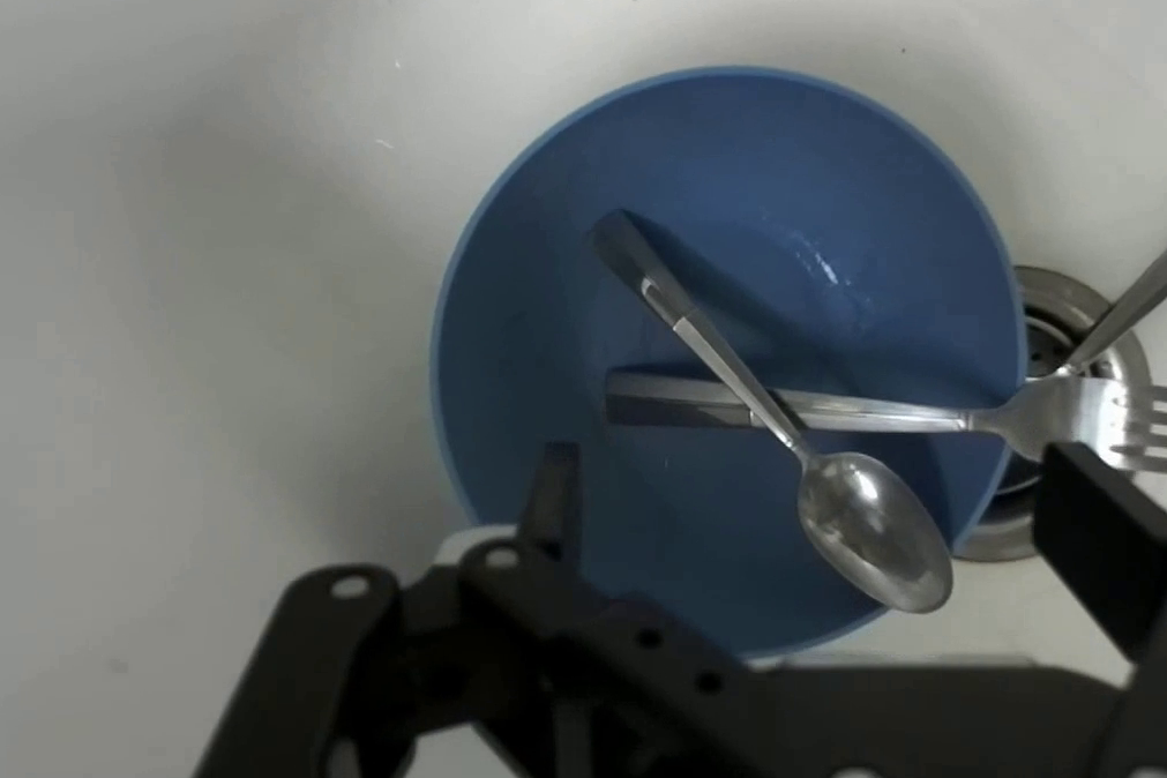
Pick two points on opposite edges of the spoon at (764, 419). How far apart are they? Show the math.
Real size ≈ 15.8 cm
Endpoints: (593, 248), (945, 600)
Size in the image = √((945 - 593)² + (600 - 248)²) = 498 px
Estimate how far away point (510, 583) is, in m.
0.109
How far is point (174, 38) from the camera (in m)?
0.248
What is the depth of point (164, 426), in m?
0.254
